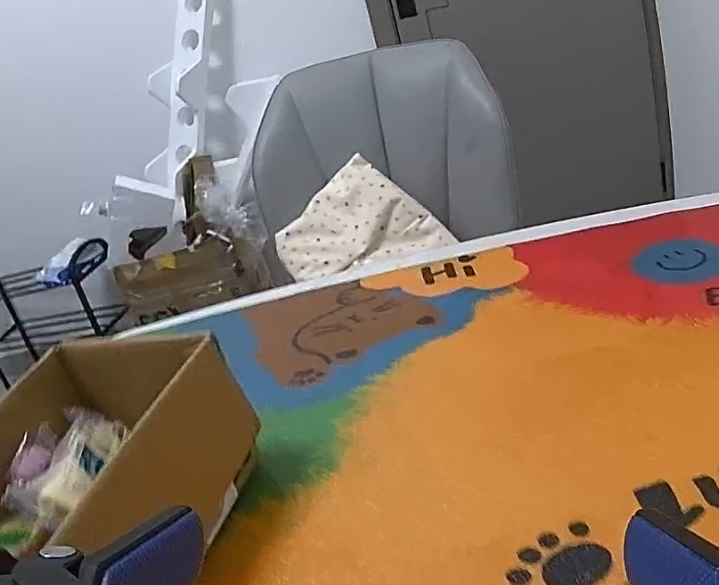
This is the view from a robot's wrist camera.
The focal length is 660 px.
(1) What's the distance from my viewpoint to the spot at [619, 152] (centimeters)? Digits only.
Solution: 206.3
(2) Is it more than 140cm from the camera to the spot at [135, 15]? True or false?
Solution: True
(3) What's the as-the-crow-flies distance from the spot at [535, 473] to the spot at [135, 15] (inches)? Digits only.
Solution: 78.9
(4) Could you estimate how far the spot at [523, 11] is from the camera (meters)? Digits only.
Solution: 1.882
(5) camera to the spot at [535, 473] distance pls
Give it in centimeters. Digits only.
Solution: 37.3
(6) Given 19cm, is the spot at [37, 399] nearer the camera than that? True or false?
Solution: False
